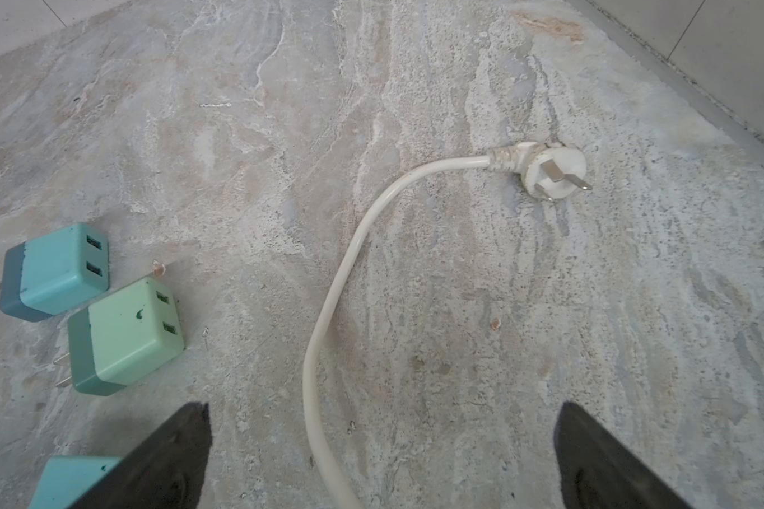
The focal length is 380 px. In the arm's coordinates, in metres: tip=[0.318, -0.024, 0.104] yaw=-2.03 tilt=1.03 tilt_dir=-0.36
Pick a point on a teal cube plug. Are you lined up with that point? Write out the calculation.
Teal cube plug: pixel (124, 334)
Spot straight below the gripper: (403, 440)
Gap right in the image ≈ -0.135 m
Gap up in the image ≈ 0.046 m
Image right, in the arm's axes = (cos(yaw), sin(yaw)) = (cos(-2.03), sin(-2.03)) = (-0.443, -0.896)
Image up, in the arm's axes = (-sin(yaw), cos(yaw)) = (0.896, -0.443)
Move = gap right × image right + gap up × image up = -0.135 × (-0.443, -0.896) + 0.046 × (0.896, -0.443) = (0.101, 0.101) m
New position = tip + move = (0.318, -0.024) + (0.101, 0.101) = (0.419, 0.077) m
Length of the move = √(0.101² + 0.101²) = 0.143 m
Lined up (within 0.02 m)? 0.143 ≥ 0.02, so no
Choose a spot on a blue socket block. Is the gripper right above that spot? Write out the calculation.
Blue socket block: pixel (57, 266)
Spot straight below the gripper: (403, 440)
Gap right in the image ≈ -0.191 m
Gap up in the image ≈ 0.083 m
Image right, in the arm's axes = (cos(yaw), sin(yaw)) = (cos(-2.03), sin(-2.03)) = (-0.443, -0.896)
Image up, in the arm's axes = (-sin(yaw), cos(yaw)) = (0.896, -0.443)
Move = gap right × image right + gap up × image up = -0.191 × (-0.443, -0.896) + 0.083 × (0.896, -0.443) = (0.159, 0.134) m
New position = tip + move = (0.318, -0.024) + (0.159, 0.134) = (0.477, 0.110) m
Length of the move = √(0.159² + 0.134²) = 0.208 m
Lined up (within 0.02 m)? 0.208 ≥ 0.02, so no
